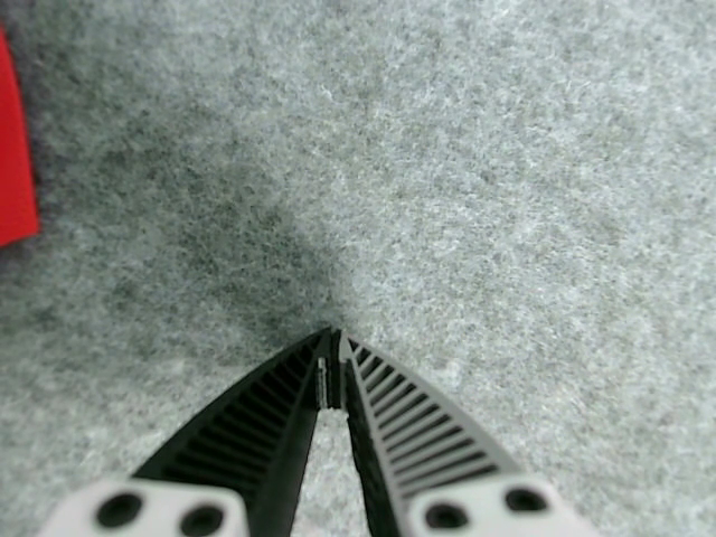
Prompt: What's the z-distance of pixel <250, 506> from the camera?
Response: 0.076 m.

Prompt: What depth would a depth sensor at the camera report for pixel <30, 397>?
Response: 0.121 m.

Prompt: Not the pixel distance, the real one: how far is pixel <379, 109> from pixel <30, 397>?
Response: 0.110 m.

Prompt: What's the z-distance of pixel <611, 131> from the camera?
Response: 0.139 m.

